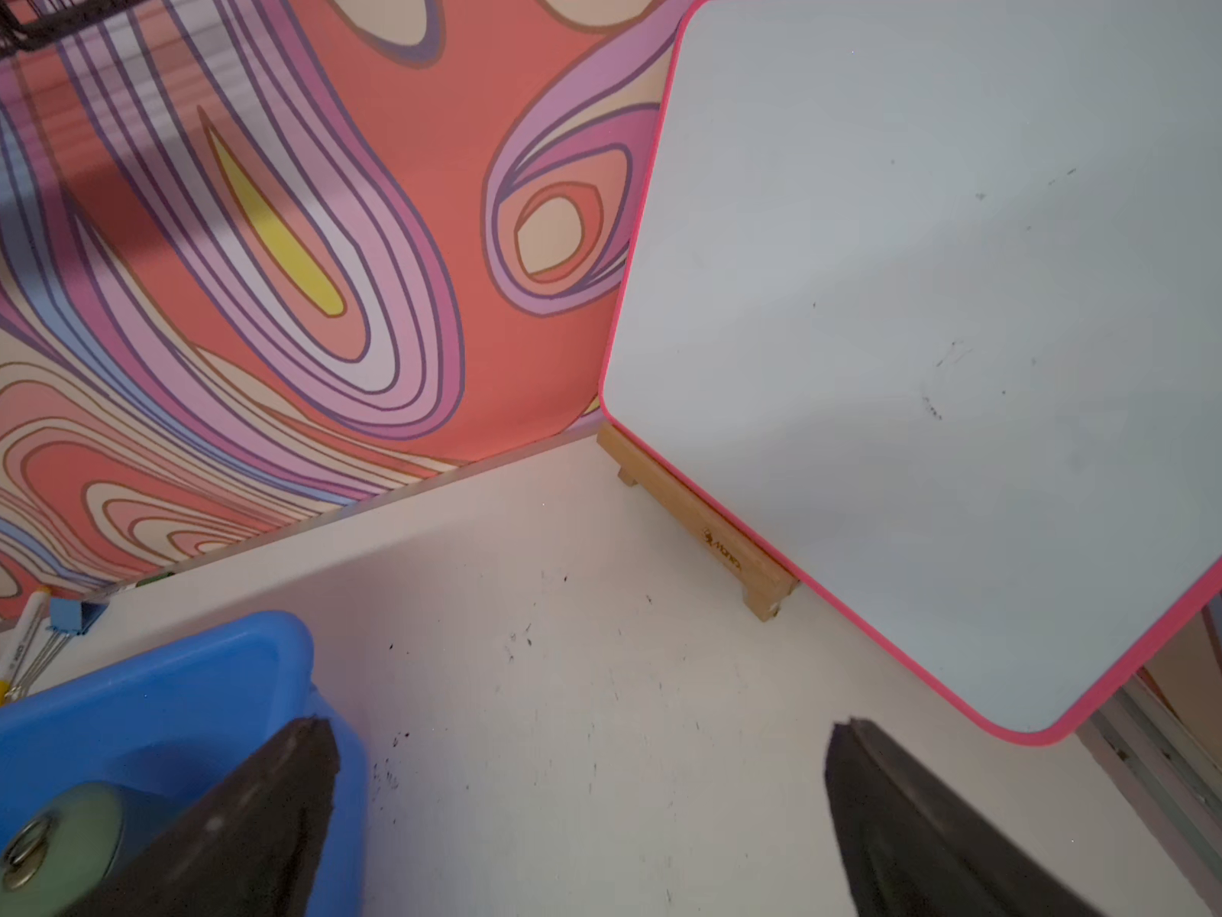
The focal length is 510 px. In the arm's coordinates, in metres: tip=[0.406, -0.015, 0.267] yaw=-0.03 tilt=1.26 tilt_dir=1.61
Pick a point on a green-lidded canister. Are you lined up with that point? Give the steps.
Green-lidded canister: pixel (98, 823)
Going straight down, the gripper lands: below the picture
Gap right in the picture ~ -0.324 m
Gap up in the picture ~ 0.036 m
Picture right, in the arm's axes = (cos(yaw), sin(yaw)) = (cos(-0.03), sin(-0.03)) = (1.000, -0.030)
Picture up, in the arm's axes = (-sin(yaw), cos(yaw)) = (0.030, 1.000)
Move = gap right * picture right + gap up * picture up = -0.324 * (1.000, -0.030) + 0.036 * (0.030, 1.000) = (-0.323, 0.046) m
New position = tip + move = (0.406, -0.015) + (-0.323, 0.046) = (0.083, 0.031) m
Length of the move = sqrt((-0.323)**2 + 0.046**2) = 0.326 m
Lined up (within 0.02 m)? 0.326 >= 0.02, so no
